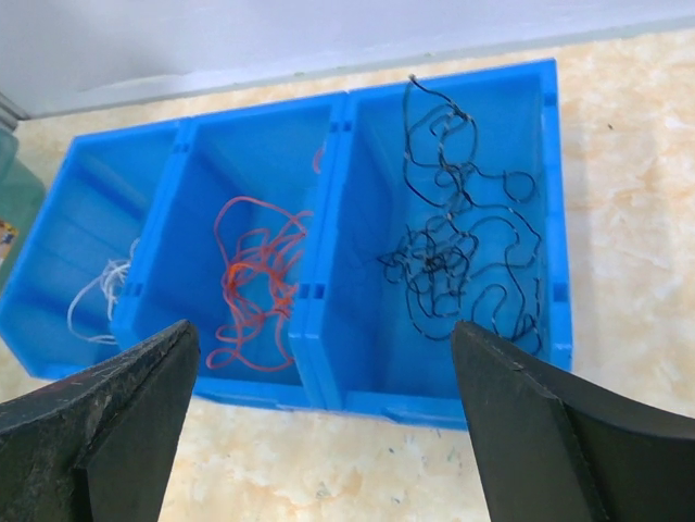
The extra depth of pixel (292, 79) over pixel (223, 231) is 143 millimetres.
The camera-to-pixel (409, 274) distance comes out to 403 millimetres.
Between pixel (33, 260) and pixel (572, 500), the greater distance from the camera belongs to pixel (33, 260).
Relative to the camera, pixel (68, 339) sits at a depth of 455 millimetres.
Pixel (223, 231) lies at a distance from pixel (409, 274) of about 183 millimetres.
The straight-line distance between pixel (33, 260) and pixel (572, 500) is 481 millimetres.
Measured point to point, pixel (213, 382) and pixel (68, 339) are 194 millimetres apart.
